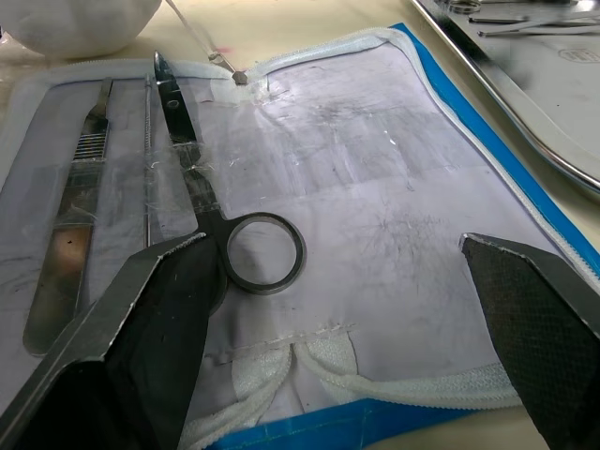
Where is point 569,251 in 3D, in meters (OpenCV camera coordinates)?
(0.076, 0.008, 0.102)

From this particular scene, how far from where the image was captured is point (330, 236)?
0.108m

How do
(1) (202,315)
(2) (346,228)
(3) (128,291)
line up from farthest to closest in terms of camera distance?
(2) (346,228) → (1) (202,315) → (3) (128,291)

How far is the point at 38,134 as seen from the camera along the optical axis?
0.457 ft

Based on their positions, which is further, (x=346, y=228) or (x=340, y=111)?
(x=340, y=111)

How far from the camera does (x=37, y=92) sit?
0.156 m

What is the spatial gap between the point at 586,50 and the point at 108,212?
0.265m

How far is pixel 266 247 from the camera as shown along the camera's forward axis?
107 mm

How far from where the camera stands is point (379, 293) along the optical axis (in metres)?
0.096

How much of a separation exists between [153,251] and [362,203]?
0.064m

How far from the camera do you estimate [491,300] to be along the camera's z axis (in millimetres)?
89

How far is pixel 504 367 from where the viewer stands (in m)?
0.080

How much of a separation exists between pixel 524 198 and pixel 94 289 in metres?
0.131

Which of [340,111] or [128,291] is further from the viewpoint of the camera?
[340,111]

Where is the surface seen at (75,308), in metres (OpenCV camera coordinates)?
(-0.058, 0.022, 0.093)

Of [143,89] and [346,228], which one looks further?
[143,89]

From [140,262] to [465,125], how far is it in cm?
12.6

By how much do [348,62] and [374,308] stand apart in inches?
5.04

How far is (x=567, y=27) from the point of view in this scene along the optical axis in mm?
231

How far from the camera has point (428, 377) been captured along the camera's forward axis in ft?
0.269

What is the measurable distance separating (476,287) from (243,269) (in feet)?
0.203

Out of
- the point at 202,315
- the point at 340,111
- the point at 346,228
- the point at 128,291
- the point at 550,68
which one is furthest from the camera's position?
the point at 550,68

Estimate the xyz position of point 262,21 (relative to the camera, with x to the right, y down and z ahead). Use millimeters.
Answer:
(-24, -127, 231)
